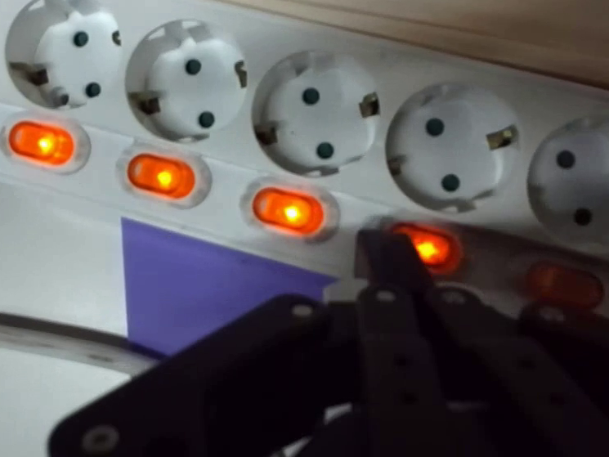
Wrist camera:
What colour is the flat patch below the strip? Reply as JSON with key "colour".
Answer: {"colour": "purple"}
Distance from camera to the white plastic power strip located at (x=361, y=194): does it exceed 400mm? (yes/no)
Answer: No
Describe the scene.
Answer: A white power strip with a row of round sockets runs across the view, with an oval orange switch beside each socket. Four of the switches are glowing, and the rightmost one in view looks unlit. A dark gripper reaches in from the bottom, near a flat purple patch and a cable.
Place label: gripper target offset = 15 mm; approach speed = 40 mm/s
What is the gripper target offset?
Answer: 15 mm
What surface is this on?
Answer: A white surface beside some wood
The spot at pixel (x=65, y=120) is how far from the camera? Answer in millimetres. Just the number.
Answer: 189
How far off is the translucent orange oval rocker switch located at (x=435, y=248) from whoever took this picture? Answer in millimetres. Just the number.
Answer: 179
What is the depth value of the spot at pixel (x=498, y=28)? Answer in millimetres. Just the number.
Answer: 213
